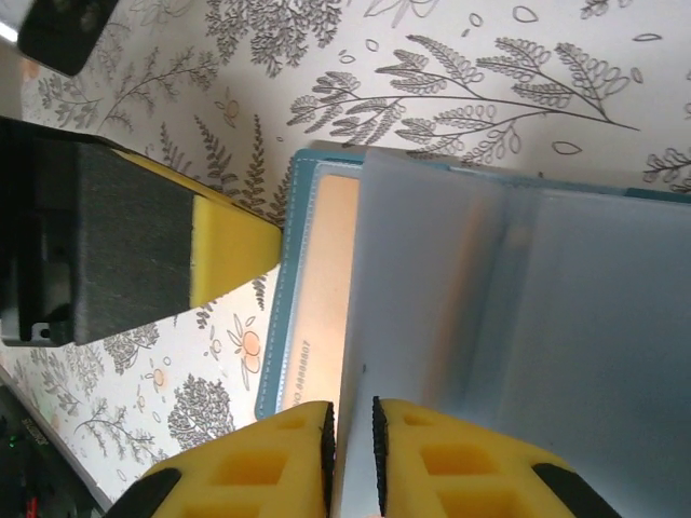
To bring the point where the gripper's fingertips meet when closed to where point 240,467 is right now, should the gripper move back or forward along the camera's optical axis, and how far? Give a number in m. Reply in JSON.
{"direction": "back", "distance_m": 0.024}

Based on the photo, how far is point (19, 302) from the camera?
0.407 ft

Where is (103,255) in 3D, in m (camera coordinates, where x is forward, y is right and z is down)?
(0.122, -0.072, -0.001)

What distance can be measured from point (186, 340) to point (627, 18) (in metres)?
0.20

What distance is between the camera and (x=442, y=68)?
0.400ft

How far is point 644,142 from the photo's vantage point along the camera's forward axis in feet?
0.31

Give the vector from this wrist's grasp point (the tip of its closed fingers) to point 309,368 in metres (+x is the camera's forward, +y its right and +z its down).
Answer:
(0.063, -0.016, 0.005)

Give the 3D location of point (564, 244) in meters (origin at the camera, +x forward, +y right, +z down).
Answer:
(0.095, 0.049, -0.003)

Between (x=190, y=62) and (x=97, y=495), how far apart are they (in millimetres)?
279

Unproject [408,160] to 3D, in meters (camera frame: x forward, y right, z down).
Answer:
(0.129, 0.018, -0.030)

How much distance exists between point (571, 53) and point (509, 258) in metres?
0.05

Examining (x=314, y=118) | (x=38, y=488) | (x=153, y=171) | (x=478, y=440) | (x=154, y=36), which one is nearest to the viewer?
(x=478, y=440)

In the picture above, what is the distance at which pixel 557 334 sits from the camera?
9.6 cm

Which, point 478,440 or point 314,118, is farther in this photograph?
point 314,118

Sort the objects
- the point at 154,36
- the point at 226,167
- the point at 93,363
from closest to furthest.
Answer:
the point at 226,167 < the point at 154,36 < the point at 93,363

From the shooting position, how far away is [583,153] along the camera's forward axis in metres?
0.10

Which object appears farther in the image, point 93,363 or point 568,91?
point 93,363

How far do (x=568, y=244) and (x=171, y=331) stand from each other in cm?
18.9

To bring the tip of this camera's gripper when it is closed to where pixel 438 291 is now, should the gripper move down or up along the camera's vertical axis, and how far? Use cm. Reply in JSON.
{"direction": "up", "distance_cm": 2.7}

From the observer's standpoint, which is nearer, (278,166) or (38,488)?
(278,166)

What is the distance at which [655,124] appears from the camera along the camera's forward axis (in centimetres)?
9.2

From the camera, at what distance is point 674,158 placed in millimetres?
90

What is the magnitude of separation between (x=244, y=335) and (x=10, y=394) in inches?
13.45

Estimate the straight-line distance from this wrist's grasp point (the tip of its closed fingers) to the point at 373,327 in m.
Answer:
0.03

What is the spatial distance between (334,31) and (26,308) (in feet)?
0.44

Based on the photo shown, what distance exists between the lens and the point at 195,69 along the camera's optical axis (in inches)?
7.69

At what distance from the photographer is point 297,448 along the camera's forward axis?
6.9cm
